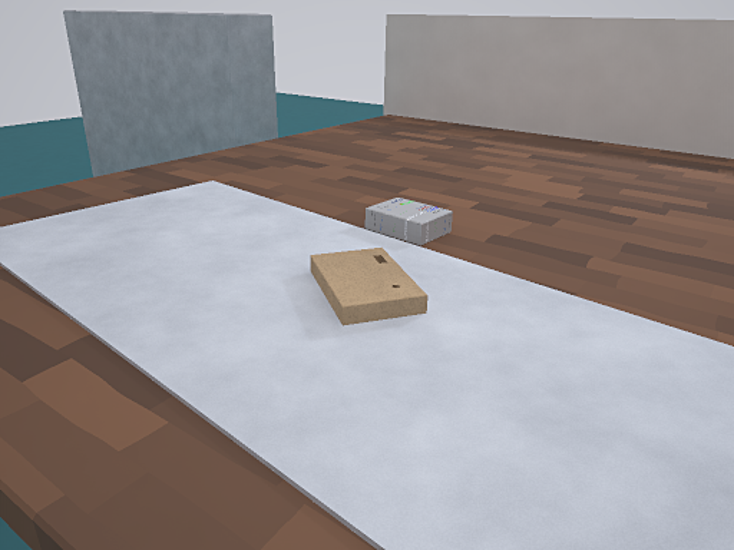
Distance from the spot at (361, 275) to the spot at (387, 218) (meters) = 0.12
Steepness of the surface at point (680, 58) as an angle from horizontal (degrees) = 90
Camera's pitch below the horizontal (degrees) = 24
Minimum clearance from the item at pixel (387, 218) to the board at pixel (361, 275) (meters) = 0.05
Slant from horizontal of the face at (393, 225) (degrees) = 89
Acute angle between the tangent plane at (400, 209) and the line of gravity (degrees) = 89
